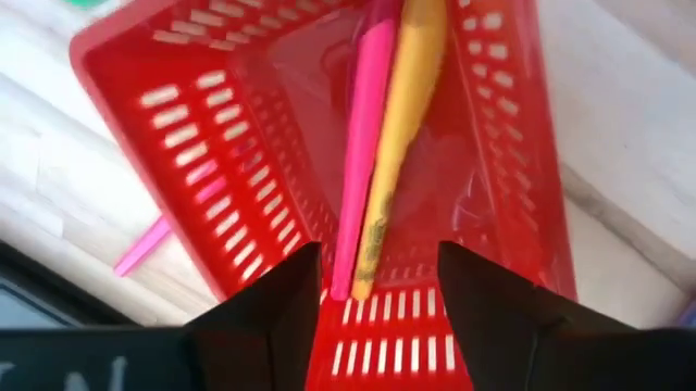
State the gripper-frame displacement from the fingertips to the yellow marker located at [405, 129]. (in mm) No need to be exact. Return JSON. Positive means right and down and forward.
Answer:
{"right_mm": 9, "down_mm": -36, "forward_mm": 30}
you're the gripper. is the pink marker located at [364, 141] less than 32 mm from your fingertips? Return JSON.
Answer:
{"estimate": false}
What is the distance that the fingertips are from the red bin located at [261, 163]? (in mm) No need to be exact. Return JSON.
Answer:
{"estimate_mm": 69}
